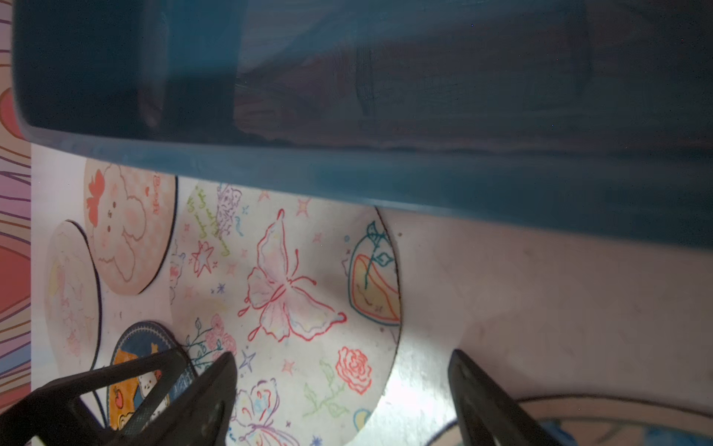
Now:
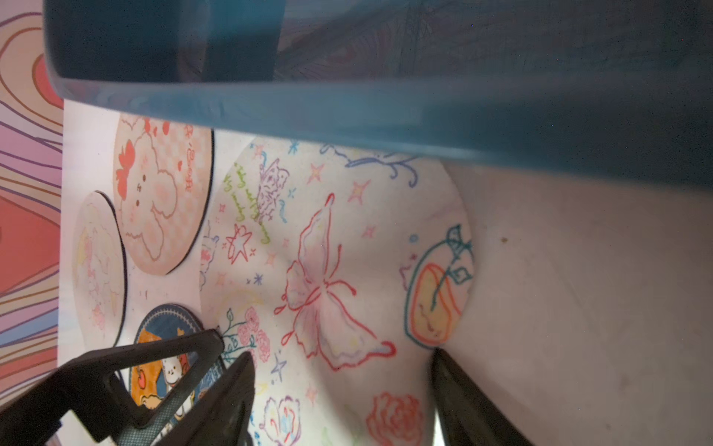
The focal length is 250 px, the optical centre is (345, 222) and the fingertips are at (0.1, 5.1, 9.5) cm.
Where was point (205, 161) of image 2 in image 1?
[170, 185]
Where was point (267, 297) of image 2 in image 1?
[230, 303]
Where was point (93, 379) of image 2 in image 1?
[57, 405]
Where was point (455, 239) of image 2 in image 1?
[373, 232]
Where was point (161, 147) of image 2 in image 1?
[129, 175]
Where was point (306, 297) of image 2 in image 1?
[270, 295]
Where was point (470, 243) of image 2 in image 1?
[384, 233]
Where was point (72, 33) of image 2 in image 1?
[38, 81]
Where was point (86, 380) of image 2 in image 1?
[50, 406]
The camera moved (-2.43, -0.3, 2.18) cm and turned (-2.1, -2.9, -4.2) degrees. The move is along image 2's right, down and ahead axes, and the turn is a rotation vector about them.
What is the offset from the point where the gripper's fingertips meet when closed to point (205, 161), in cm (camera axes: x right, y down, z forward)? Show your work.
Same point in image 1: (170, 185)
Lens distortion: small
With the camera's turn undone = (170, 185) rotated by (2.1, 2.9, 4.2) degrees = (190, 165)
Parallax in x = 190 − 205 = -15 px
Pixels from centre = 190 − 345 = -155 px
Depth = (focal length × move right − pixels from centre × move ahead) / parallax = (250 × (-2.43) − (-155) × 2.18) / (-15) = (-607.5 − (-337.9)) / (-15) = -269.6 / (-15) = 18.0 cm
Right of the camera ≈ -10.1 cm
Down from the camera ≈ -4.1 cm
From the fingertips = (right, down, depth) − fingertips = (-10.1, -4.1, 18.0) − (0.1, 5.1, 9.5) = (-10.2, -9.2, 8.5) cm
Is that point where the fingertips would close? no
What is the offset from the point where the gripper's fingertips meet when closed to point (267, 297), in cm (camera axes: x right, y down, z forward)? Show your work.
Same point in image 1: (230, 303)
Lens distortion: small
With the camera's turn undone = (230, 303) rotated by (2.1, 2.9, 4.2) degrees = (241, 283)
Parallax in x = 241 − 267 = -26 px
Pixels from centre = 241 − 345 = -104 px
Depth = (focal length × move right − pixels from centre × move ahead) / parallax = (250 × (-2.43) − (-104) × 2.18) / (-26) = (-607.5 − (-226.72)) / (-26) = -380.78 / (-26) = 14.6 cm
Right of the camera ≈ -4.6 cm
Down from the camera ≈ 4.1 cm
From the fingertips = (right, down, depth) − fingertips = (-4.6, 4.1, 14.6) − (0.1, 5.1, 9.5) = (-4.7, -1.0, 5.1) cm
Is that point where the fingertips would close? no
